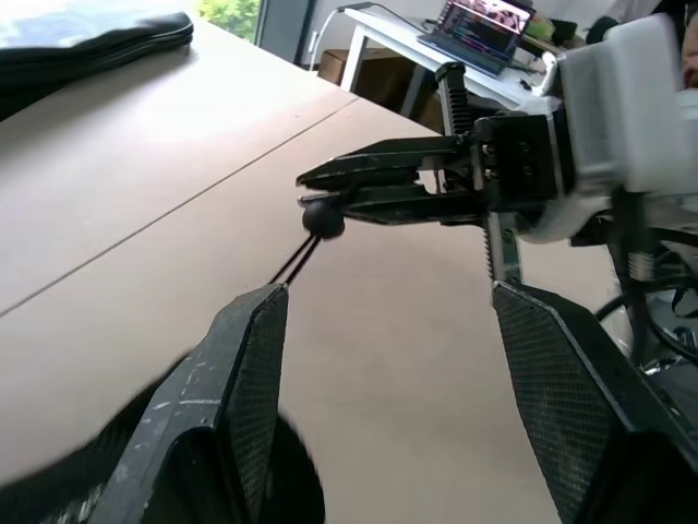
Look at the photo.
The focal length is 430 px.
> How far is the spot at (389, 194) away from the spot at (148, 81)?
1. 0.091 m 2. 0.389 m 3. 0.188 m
2
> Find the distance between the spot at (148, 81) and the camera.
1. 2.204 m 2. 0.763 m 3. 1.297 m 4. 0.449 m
4
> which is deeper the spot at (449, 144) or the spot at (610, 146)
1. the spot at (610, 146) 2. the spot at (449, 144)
2
